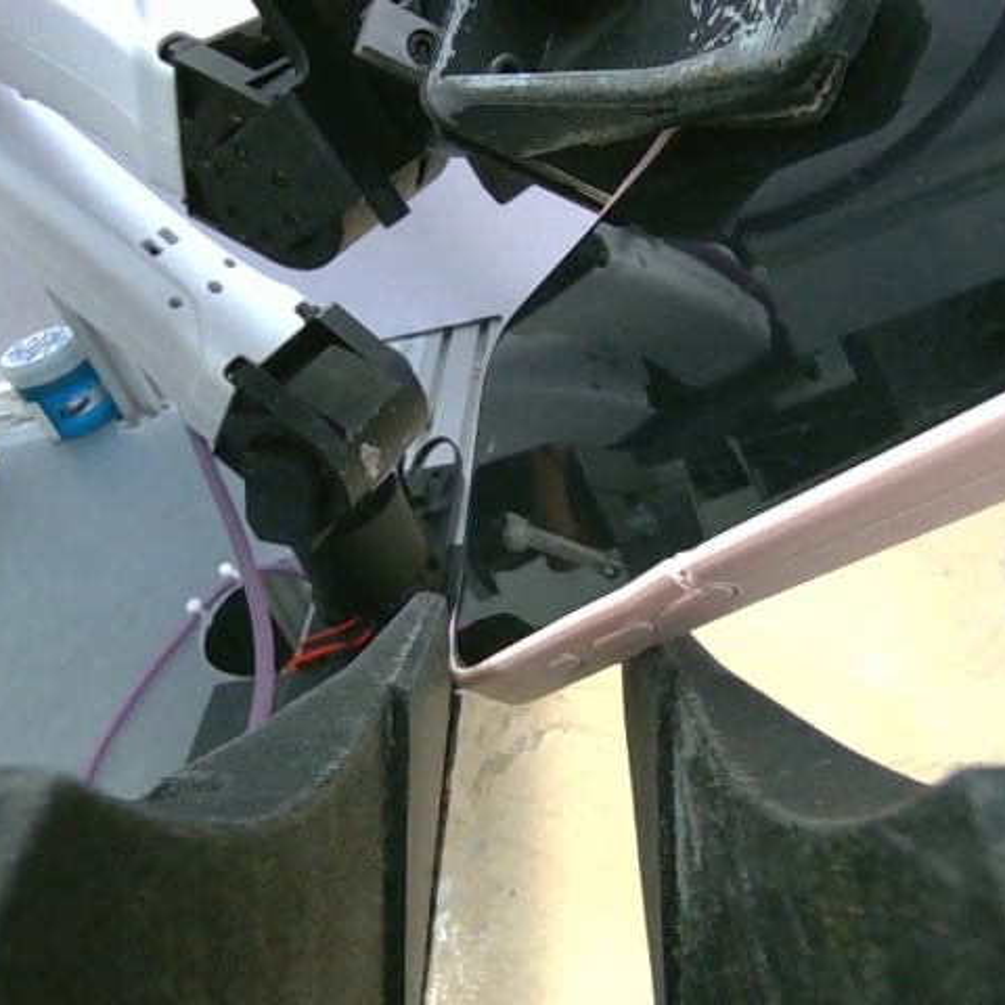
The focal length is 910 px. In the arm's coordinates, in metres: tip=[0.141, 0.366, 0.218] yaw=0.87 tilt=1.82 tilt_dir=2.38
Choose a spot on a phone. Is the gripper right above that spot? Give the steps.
Phone: at (970, 308)
Spot straight below the gripper: (537, 610)
Offset right in the image ≈ 0.055 m
Offset up in the image ≈ -0.034 m (measured in the arm's xy plane; from this camera angle, the point appears above the landing spot)
Image right, in the arm's axes = (cos(yaw), sin(yaw)) = (cos(0.87), sin(0.87)) = (0.645, 0.764)
Image up, in the arm's axes = (-sin(yaw), cos(yaw)) = (-0.764, 0.645)
Move = offset right × image right + offset up × image up = 0.055 × (0.645, 0.764) + (-0.034) × (-0.764, 0.645) = (0.061, 0.020) m
Target = tip + move = (0.141, 0.366) + (0.061, 0.020) = (0.202, 0.386) m
Length of the move = √(0.061² + 0.020²) = 0.064 m
Lined up (within 0.02 m)? 0.064 ≥ 0.02, so no
